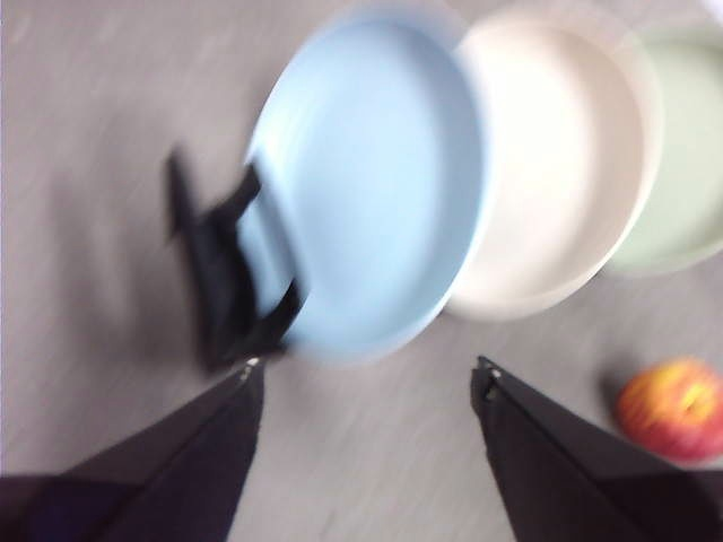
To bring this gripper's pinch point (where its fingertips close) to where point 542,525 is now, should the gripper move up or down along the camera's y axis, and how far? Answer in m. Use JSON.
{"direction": "down", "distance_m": 0.020}

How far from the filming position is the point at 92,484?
6.4 centimetres

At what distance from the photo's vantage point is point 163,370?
33.0 centimetres

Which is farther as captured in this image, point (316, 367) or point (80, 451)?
point (316, 367)

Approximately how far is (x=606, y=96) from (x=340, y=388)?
25.9cm

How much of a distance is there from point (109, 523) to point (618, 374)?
0.44m

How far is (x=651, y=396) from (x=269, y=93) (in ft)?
1.35

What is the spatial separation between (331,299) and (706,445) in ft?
0.90

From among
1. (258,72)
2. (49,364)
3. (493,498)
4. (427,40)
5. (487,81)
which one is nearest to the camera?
(427,40)

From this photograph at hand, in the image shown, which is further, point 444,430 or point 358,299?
point 444,430

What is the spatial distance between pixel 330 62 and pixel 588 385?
31.8 cm

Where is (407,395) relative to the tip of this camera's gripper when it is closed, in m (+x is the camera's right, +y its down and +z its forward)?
(0.027, 0.063, 0.240)

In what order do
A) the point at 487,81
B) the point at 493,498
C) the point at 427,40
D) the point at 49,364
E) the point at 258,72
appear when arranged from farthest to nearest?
the point at 258,72
the point at 487,81
the point at 493,498
the point at 49,364
the point at 427,40

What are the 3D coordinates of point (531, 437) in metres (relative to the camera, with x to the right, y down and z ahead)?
(0.030, 0.031, 0.097)

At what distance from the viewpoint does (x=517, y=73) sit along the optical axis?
0.37 m

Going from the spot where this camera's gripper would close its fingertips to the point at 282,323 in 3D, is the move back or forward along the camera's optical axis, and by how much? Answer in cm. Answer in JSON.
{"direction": "forward", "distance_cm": 18.0}

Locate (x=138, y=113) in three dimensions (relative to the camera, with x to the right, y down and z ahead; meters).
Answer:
(-0.193, -0.132, 0.430)

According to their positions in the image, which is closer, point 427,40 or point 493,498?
point 427,40

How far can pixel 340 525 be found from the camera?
31.6 cm

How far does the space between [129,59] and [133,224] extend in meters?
0.18

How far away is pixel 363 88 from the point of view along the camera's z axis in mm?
335

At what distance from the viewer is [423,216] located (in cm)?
30.0

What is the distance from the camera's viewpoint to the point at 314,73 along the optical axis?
0.35m

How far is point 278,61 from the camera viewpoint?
1.695 feet

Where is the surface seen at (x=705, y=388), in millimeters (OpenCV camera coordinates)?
(235, 82, 361)

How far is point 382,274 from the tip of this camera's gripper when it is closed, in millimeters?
183

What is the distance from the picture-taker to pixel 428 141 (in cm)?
30.3
